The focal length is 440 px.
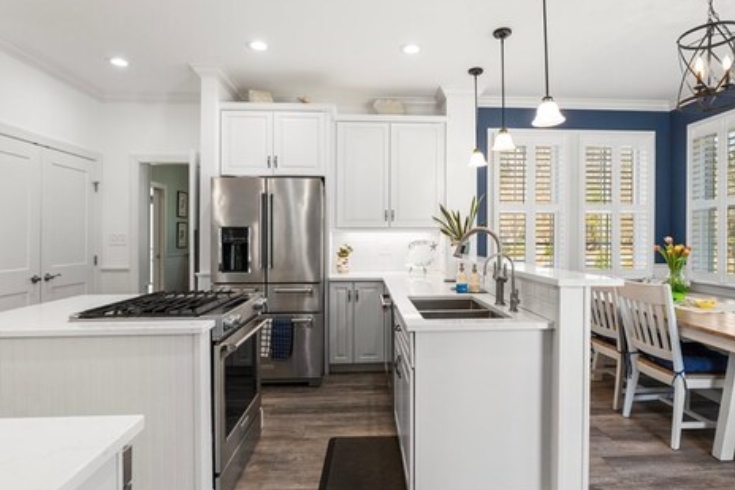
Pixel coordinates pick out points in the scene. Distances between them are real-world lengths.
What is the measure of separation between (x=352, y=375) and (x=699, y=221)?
3.91 m

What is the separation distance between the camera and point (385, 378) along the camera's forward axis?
395 cm

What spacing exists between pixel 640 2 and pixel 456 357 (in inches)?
103

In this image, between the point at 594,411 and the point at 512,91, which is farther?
the point at 512,91

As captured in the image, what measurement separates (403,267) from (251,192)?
1.76 metres

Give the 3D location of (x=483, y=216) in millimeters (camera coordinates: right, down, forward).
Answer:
(1252, -301, 4626)

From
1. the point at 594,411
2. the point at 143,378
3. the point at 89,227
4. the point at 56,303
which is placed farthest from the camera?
the point at 89,227

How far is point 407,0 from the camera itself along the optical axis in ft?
9.20

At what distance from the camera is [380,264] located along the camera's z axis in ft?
15.4

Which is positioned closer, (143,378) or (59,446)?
(59,446)

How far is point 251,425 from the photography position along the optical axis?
8.31ft

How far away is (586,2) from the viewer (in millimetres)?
2779

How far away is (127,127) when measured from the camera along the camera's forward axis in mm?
4732

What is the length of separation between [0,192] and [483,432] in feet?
12.7

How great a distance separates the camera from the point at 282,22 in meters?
3.15

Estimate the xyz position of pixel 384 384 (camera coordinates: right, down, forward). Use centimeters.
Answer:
(15, 121, 380)

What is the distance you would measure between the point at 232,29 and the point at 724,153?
4.56 metres

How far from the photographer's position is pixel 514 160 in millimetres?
4683

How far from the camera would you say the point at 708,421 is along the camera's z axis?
2.62 metres

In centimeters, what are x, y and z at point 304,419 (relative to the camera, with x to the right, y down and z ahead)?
(-43, 123, 309)

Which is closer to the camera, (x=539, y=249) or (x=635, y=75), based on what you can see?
(x=635, y=75)

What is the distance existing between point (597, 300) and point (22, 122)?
4.85 meters

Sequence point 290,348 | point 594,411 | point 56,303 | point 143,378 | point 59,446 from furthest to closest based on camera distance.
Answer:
point 290,348
point 594,411
point 56,303
point 143,378
point 59,446
